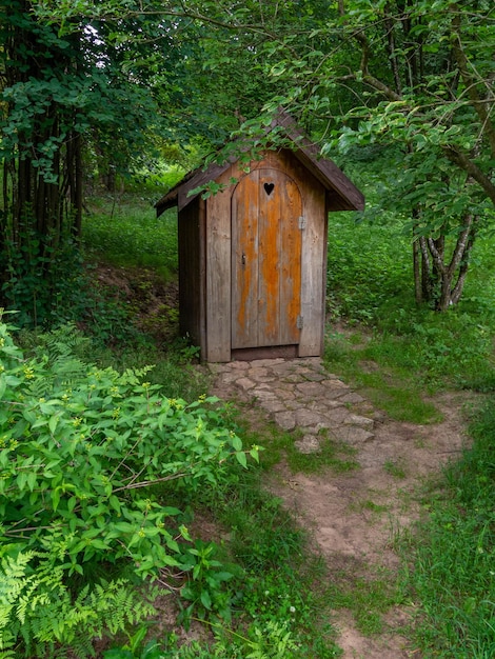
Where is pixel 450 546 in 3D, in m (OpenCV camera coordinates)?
(1.22, 1.31, 3.14)

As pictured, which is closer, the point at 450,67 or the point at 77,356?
the point at 77,356

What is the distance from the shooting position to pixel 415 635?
263 cm

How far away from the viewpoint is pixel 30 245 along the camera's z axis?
5527 mm

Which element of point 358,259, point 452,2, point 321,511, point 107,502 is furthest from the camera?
point 358,259

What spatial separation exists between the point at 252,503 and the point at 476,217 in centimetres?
524

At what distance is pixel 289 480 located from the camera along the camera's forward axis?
4.05 meters

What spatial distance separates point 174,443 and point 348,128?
207cm

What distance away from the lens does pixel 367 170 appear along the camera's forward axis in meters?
6.83

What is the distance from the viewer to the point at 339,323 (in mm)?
8047

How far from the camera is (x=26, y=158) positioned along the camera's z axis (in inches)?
225

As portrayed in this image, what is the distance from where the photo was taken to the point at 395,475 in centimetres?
416

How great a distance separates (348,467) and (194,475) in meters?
2.19

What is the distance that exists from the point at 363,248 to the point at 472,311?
11.5ft

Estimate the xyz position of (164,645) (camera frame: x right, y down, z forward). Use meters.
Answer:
(-0.38, 1.44, 2.38)

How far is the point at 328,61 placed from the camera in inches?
308

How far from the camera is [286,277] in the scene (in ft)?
22.4

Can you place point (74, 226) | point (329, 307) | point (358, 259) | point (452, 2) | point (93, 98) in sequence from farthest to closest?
point (358, 259), point (329, 307), point (74, 226), point (93, 98), point (452, 2)

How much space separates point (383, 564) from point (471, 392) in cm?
304

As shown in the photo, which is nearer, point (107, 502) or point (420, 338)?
point (107, 502)

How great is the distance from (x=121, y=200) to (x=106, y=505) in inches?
514

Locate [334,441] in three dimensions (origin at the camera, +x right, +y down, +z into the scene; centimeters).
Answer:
(78, 101, 467)

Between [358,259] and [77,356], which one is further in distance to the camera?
[358,259]
